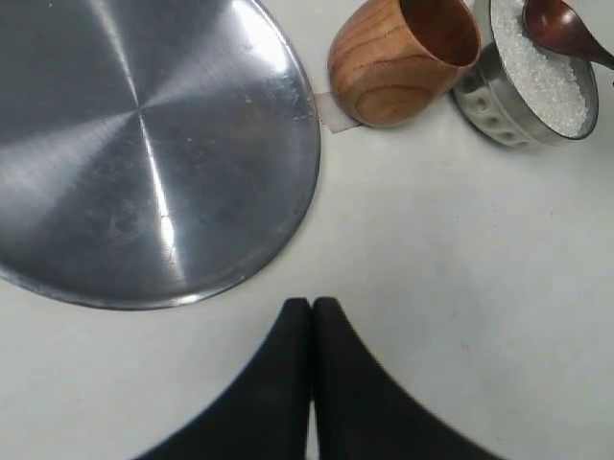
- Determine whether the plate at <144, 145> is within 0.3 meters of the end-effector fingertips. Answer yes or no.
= Yes
